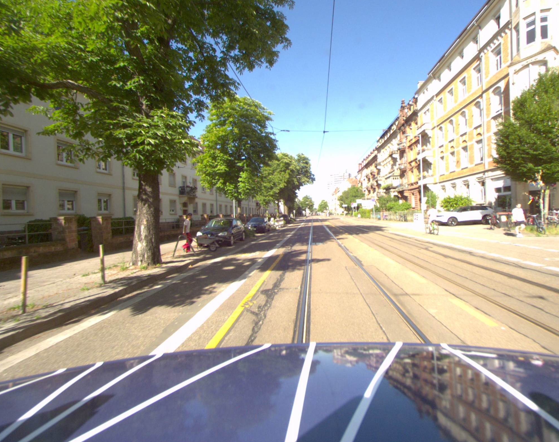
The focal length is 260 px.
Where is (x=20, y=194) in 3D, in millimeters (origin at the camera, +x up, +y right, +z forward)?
(1418, -13323, 15391)

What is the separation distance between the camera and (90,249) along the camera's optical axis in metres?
12.6

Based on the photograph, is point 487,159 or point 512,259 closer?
point 512,259

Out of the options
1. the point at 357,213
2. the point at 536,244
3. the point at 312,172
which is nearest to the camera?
the point at 536,244

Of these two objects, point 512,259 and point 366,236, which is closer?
point 512,259

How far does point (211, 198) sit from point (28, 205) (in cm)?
2418

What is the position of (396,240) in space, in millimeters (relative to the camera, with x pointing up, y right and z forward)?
(-1030, 6323, 12837)

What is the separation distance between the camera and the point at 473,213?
1892 centimetres

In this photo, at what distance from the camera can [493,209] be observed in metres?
18.7

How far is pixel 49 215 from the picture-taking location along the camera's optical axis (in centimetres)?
1665

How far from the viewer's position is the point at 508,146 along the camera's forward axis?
44.9 ft

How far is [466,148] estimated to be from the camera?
25729mm

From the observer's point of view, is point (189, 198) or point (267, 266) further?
point (189, 198)

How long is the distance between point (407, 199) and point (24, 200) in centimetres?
4685

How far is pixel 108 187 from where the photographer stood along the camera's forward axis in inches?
821

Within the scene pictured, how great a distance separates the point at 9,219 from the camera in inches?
580

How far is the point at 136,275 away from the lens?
7553 millimetres

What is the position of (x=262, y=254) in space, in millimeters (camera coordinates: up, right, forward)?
(-1416, -584, 11096)

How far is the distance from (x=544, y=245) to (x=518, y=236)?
302cm

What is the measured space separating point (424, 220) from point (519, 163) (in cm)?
1077

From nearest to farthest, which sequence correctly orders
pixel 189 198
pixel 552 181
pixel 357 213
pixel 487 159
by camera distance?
pixel 552 181
pixel 487 159
pixel 189 198
pixel 357 213

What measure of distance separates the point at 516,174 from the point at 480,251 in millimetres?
10495

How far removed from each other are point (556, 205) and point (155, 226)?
2549 centimetres
